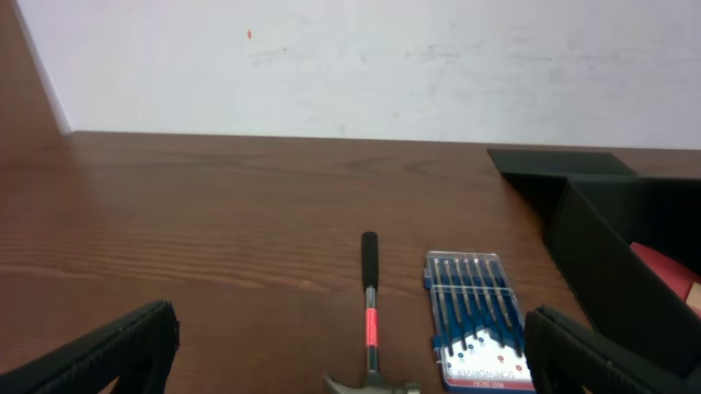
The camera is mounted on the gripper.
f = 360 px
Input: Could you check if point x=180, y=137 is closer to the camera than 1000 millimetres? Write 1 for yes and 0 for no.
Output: 1
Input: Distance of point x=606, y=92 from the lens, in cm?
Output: 53.9 centimetres
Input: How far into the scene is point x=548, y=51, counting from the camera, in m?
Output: 0.516 metres
